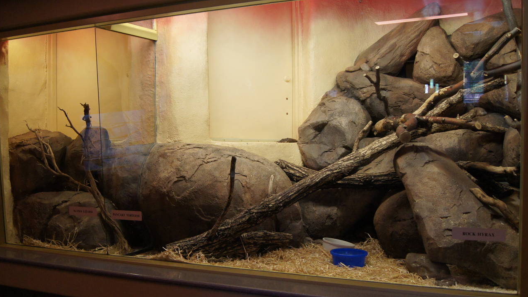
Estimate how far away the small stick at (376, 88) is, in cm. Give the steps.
Edge pixels: (376, 66), (388, 116)
Actual span ≈ 33.1 cm
Span in pixels = √((388 − 376)² + (116 − 66)²) = 51 px
Focal length ≈ 490 px
Depth = focal length × actual span / span in pixels = 490 × 33.1 / 51 = 318.0 cm
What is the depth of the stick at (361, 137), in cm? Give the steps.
Edge pixels: (372, 121), (352, 151)
Actual span ≈ 22.8 cm
Span in pixels = √((372 − 352)² + (151 − 121)²) = 36 px
Depth = focal length × actual span / span in pixels = 490 × 22.8 / 36 = 310.3 cm
